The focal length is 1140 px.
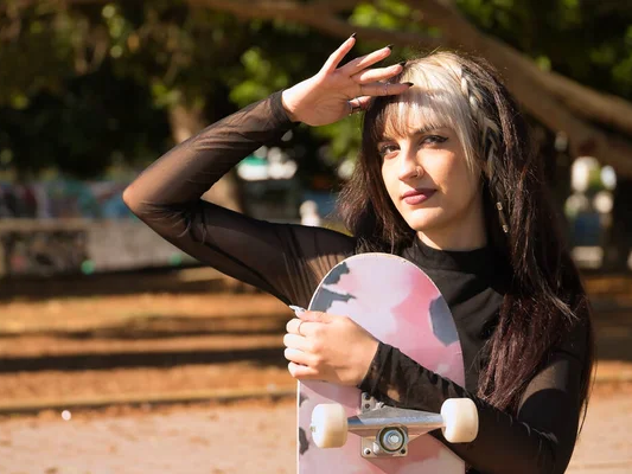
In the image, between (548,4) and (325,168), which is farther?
(325,168)

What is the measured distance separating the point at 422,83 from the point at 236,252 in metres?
0.53

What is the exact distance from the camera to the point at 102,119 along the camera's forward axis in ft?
85.1

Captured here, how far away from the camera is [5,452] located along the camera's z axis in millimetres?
7286

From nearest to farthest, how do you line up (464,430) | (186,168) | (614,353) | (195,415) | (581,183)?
(464,430) → (186,168) → (195,415) → (614,353) → (581,183)

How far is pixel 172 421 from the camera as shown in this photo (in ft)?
27.8

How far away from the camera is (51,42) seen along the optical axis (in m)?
15.8

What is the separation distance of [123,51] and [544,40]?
232 inches

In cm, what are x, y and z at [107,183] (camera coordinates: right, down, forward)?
(-564, -146, 3066)

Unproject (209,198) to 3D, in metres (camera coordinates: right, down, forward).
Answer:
(-1.95, -0.70, 20.71)

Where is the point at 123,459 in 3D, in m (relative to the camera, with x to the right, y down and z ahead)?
(-1.19, 1.38, 7.03)

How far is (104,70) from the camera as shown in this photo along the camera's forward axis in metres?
26.1

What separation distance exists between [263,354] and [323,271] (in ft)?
33.0

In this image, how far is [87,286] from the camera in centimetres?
2480

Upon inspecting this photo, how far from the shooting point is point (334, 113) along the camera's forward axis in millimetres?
2342

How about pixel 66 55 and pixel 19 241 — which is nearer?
pixel 66 55

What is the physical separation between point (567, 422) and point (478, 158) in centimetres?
55

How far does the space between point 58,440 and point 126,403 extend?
4.57 feet

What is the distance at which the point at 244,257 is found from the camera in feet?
7.86

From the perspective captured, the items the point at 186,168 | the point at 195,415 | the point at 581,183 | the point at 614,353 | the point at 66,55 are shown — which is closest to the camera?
the point at 186,168

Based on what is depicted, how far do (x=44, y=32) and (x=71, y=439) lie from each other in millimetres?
9229

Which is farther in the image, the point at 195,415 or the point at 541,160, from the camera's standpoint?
the point at 195,415

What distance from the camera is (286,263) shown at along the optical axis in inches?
94.3
